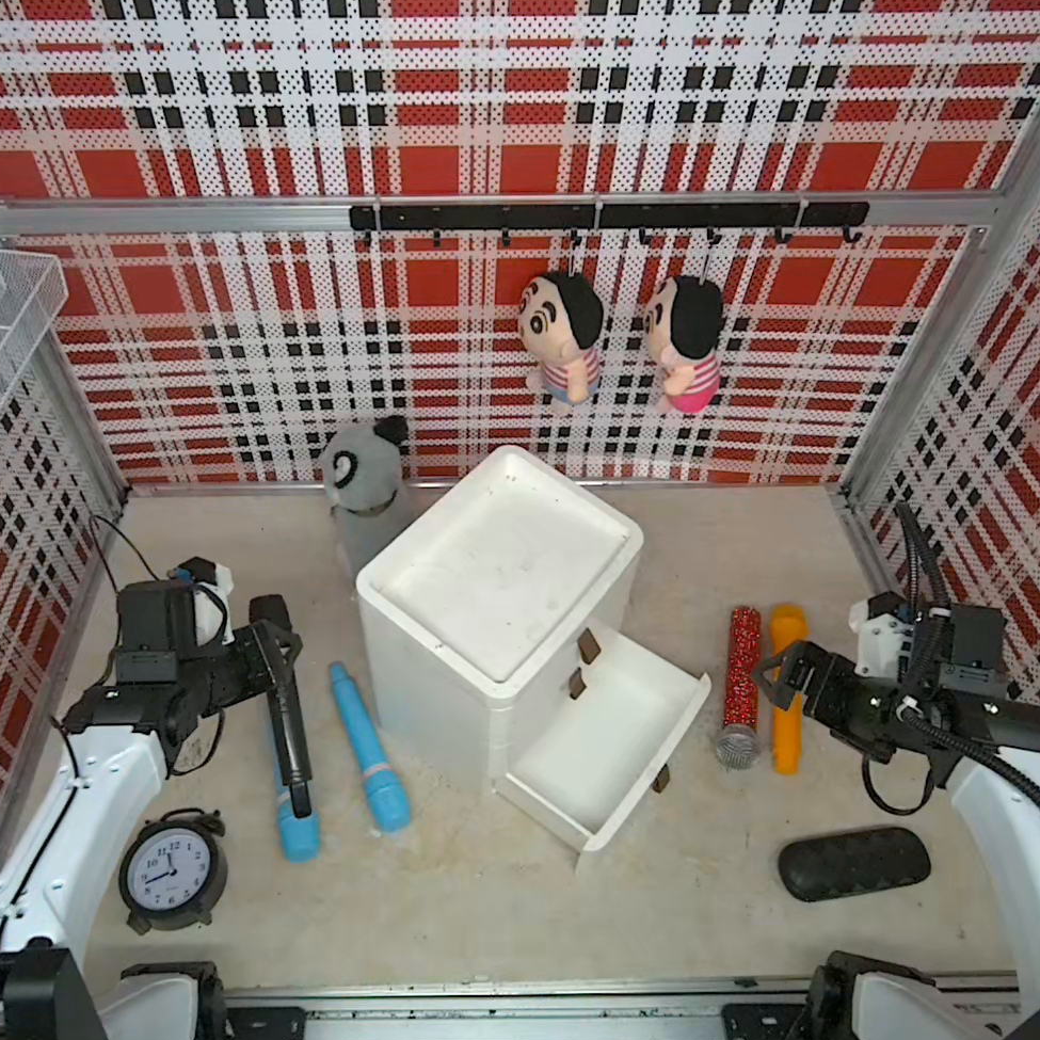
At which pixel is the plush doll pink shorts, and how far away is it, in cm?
(685, 319), 95.6 cm
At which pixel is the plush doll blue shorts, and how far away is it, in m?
(561, 314), 0.929 m
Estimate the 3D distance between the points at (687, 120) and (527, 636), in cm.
59.3
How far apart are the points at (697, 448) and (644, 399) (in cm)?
13.6
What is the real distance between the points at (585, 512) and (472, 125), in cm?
44.3
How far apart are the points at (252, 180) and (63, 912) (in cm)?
78.7
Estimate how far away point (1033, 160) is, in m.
0.859
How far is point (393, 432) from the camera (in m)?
1.018
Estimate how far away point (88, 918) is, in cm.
46.8
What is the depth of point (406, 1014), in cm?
78.1
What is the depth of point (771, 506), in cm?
123.4
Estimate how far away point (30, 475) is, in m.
1.055
